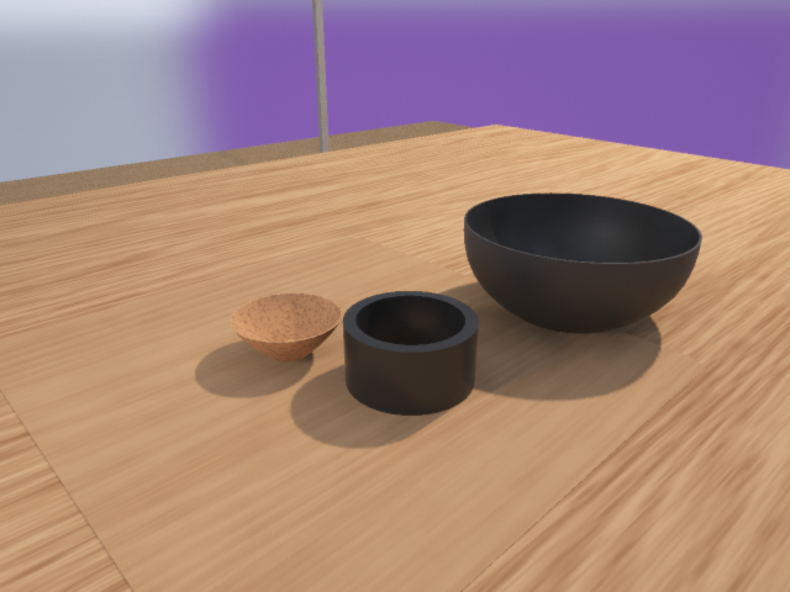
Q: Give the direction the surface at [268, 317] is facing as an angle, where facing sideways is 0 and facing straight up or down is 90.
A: around 41°
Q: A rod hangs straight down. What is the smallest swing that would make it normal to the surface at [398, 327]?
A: around 90°
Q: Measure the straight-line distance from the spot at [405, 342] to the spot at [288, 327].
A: around 3.8 inches
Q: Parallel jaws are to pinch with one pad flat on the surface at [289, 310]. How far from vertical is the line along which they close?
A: around 51°
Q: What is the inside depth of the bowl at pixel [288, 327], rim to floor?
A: around 1.2 inches
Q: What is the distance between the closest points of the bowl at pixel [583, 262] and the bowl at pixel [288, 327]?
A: around 4.6 inches
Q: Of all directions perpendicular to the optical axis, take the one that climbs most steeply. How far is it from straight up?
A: around 25°
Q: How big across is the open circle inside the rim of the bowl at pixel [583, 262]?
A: around 7.4 inches
